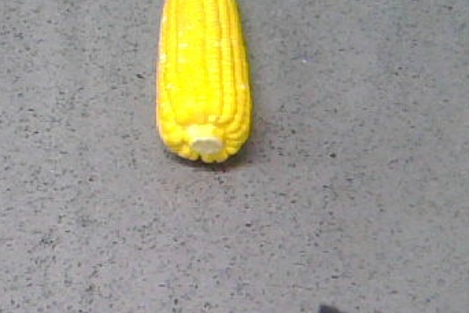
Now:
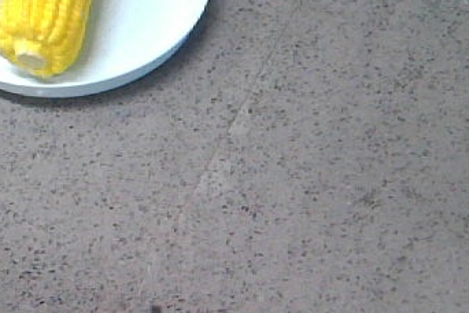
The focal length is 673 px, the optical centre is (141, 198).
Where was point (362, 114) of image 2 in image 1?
[25, 158]
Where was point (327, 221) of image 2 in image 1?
[9, 276]
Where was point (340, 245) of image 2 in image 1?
[28, 295]
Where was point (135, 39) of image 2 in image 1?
out of view
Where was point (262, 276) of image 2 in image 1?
out of view
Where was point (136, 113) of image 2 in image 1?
out of view
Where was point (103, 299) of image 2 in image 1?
out of view
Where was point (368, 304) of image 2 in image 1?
out of view
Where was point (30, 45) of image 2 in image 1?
out of view
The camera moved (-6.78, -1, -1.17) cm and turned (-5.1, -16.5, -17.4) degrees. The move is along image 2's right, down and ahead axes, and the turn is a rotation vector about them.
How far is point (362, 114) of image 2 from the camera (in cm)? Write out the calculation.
Match in image 1: (25, 158)
Lens distortion: small
Without the rotation = (25, 158) rotated by (5.1, 16.5, 17.4) degrees = (244, 95)
Parallax in x = 244 - 362 = -118 px
Pixels from centre = 244 - 141 = 103 px
Depth = (focal length * move right - pixels from centre * move ahead) / parallax = (673 * (-6.78) - 103 * (-1.17)) / (-118) = (-4562.94 - (-120.51)) / (-118) = -4442.43 / (-118) = 37.6 cm
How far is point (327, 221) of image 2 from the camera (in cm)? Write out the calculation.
Match in image 1: (9, 276)
Lens distortion: small
Without the rotation = (9, 276) rotated by (5.1, 16.5, 17.4) degrees = (194, 202)
Parallax in x = 194 - 327 = -133 px
Pixels from centre = 194 - 141 = 53 px
Depth = (focal length * move right - pixels from centre * move ahead) / parallax = (673 * (-6.78) - 53 * (-1.17)) / (-133) = (-4562.94 - (-62.01)) / (-133) = -4500.93 / (-133) = 33.8 cm
